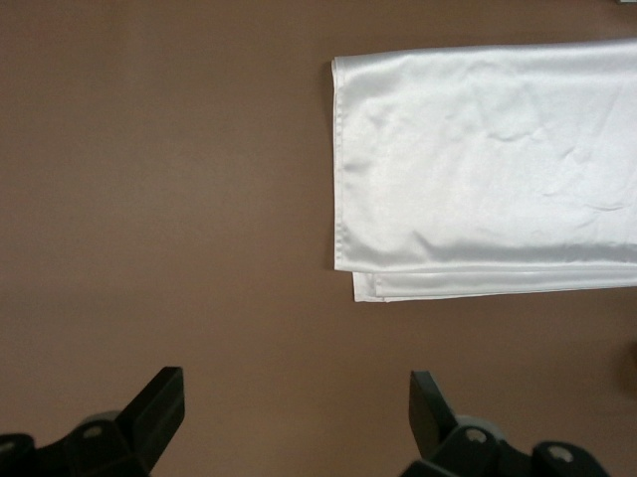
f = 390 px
### Depth estimate for the point at (231, 270), please. Report lengths in centimeters.
About 58.5 centimeters

### Tell me the distance from the viewpoint to the point at (29, 315). Report lengths in centimeters.
About 59.3 centimeters

### Length of the straight line joining the point at (29, 315) and the point at (231, 270), in centimeters?
About 32.4 centimeters

### I'd like the distance from the camera to the point at (53, 414). Report lengths in centimeters.
About 60.5 centimeters

### I'd like the distance from the camera to the point at (551, 338). Report lengths in centimeters.
About 59.1 centimeters

### what is distance of the point at (19, 410) to the camera
Report lengths in centimeters.
About 60.5 centimeters

### I'm checking: the point at (219, 261) further than 100 centimeters from the camera?
No

